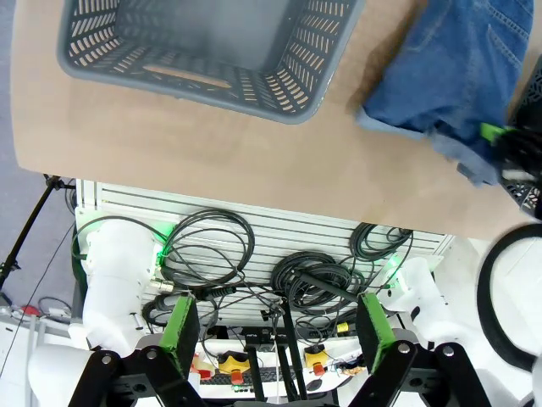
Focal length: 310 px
- What distance is there between the spot at (x=216, y=332) and the spot at (x=389, y=47) (inches)?
= 35.2
- Checking: how far is the spot at (x=216, y=332) from my camera right now (inches)?
= 35.8
- How much more distant than the spot at (x=389, y=47) is the spot at (x=447, y=173) (inches)?
= 6.0
- What is the direct line distance between the spot at (x=447, y=173) and the spot at (x=103, y=66) (inches)?
= 21.5
- For this image, is the spot at (x=360, y=151) less than 20 inches away from the camera?
= yep
